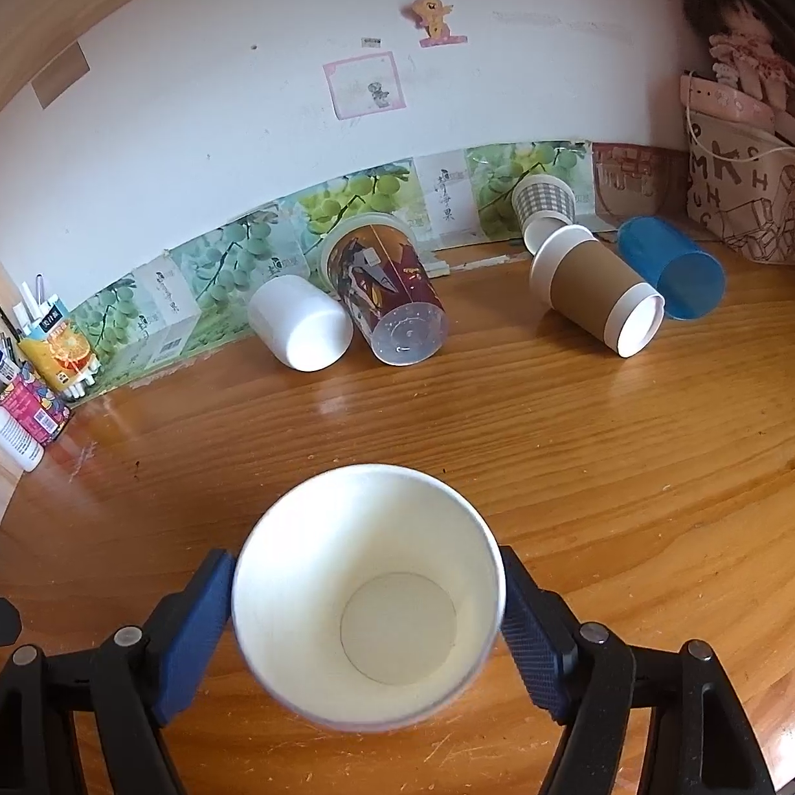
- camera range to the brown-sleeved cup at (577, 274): 8.6in
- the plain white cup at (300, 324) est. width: 2.4in
